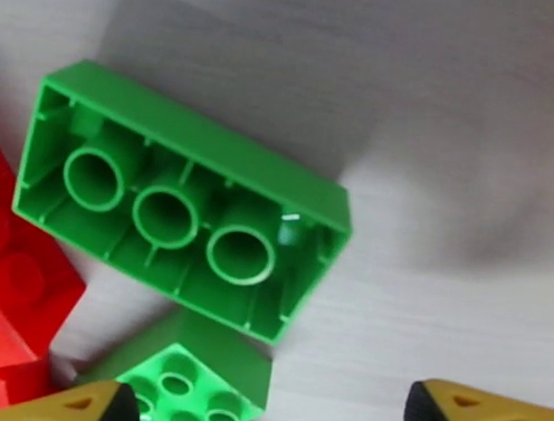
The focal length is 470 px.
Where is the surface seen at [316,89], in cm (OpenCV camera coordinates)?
(0.8, -2.5, 9.5)

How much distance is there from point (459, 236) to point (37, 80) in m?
0.108

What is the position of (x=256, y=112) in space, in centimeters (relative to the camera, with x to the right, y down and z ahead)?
(-0.4, -2.1, 9.8)

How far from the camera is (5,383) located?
0.350 feet

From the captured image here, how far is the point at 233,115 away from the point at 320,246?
0.108ft

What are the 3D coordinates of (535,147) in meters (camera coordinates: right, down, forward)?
(0.059, -0.013, 0.095)

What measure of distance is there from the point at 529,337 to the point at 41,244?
139mm

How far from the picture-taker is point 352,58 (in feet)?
0.299

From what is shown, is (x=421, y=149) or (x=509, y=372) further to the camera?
(x=509, y=372)

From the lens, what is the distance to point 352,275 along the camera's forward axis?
0.376 ft

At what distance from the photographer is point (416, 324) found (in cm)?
12.0

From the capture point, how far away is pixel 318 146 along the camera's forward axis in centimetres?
10.0

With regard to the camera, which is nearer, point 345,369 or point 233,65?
point 233,65

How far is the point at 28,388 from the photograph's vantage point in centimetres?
12.5

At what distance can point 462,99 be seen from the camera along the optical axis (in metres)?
0.092

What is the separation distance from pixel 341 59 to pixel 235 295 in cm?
5.3

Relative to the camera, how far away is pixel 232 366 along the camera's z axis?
4.55 inches

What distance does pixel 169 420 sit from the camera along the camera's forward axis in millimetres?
119

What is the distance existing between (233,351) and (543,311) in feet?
0.286
